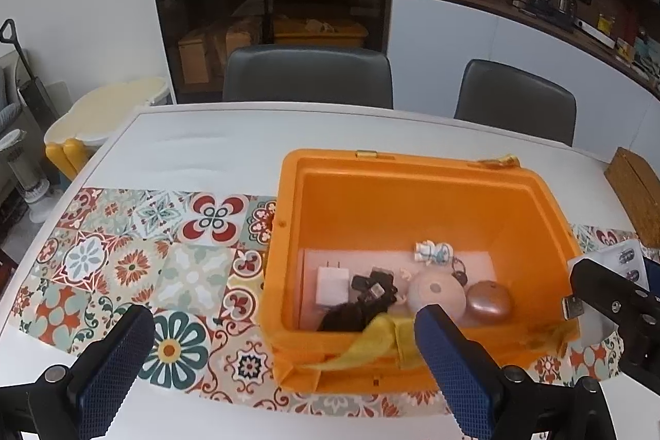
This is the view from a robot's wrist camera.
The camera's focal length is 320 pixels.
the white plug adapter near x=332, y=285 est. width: 3.5 cm
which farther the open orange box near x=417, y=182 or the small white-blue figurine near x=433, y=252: The small white-blue figurine
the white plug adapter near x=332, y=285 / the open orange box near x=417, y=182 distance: 13.8 cm
